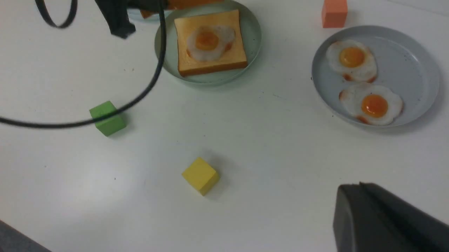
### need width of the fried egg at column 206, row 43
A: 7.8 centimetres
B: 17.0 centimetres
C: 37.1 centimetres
A

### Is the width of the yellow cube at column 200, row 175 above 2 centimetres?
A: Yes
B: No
A

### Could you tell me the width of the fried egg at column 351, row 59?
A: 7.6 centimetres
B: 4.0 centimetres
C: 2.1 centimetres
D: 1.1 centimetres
A

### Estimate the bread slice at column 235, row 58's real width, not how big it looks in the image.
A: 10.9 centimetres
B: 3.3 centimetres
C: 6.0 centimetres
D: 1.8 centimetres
A

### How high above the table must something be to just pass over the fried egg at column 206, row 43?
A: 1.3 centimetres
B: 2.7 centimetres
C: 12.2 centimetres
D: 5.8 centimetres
B

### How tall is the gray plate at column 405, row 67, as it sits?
1.7 centimetres

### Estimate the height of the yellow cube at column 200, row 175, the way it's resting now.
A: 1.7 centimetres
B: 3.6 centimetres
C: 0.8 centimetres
B

